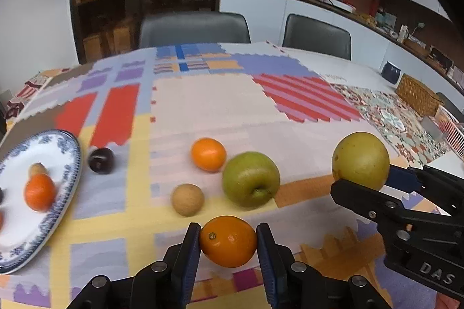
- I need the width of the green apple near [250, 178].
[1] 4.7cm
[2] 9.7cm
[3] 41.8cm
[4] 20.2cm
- 1
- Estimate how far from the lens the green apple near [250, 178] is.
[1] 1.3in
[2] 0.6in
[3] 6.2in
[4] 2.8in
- 3
